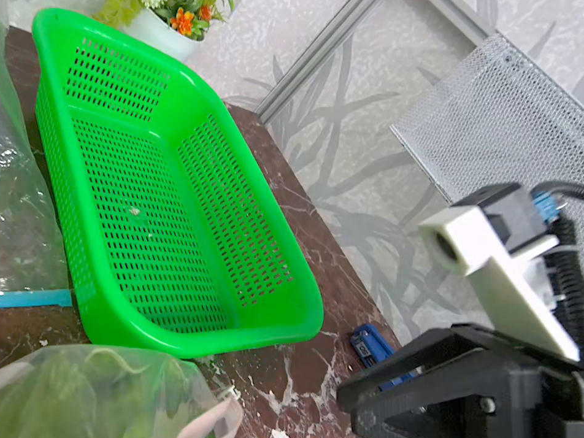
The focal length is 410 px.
> Is it the spot at pixel (368, 96) or the spot at pixel (216, 208) that's closer to the camera?
The spot at pixel (216, 208).
> How far back is the spot at pixel (283, 49) relative to the spot at pixel (159, 33), as seen by the camera? Roughly is fine.
364 mm.
> Report the depth value at the spot at pixel (356, 232). Roughly is fine.
895 mm.
> How much is the distance from the spot at pixel (356, 232) to the spot at pixel (283, 49)? Roughly is fine.
381 mm.
